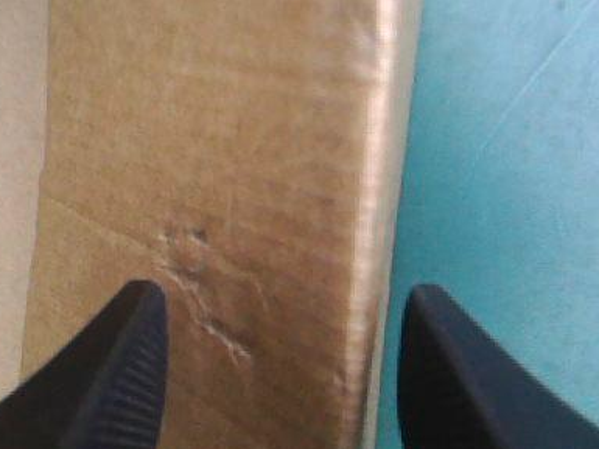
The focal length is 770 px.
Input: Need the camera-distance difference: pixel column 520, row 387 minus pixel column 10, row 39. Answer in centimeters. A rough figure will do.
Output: Looks like -13 cm.
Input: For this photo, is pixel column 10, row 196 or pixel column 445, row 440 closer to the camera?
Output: Pixel column 445, row 440.
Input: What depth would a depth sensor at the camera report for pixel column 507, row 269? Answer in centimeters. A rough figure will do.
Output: Somewhere near 21 cm.
